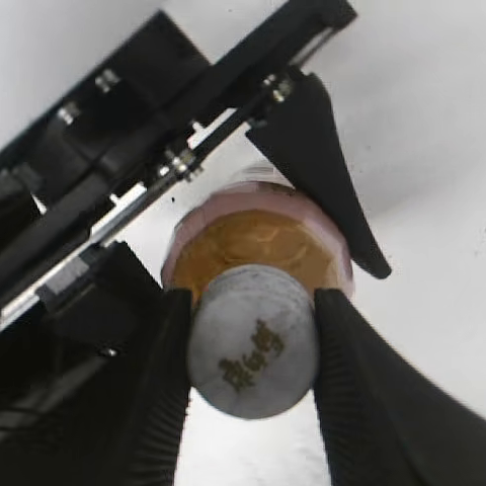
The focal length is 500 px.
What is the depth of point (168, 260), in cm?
15.0
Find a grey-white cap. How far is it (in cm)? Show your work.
Pixel: (253, 354)
Opposite edges: (253, 265), (253, 418)
Span in pixels = 418 − 265 = 153 px
True span ≈ 3.3 cm
Distance = focal length × true span / span in pixels = 500 × 3.3 / 153 = 10.8 cm
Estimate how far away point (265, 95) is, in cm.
14.6
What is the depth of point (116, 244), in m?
0.173
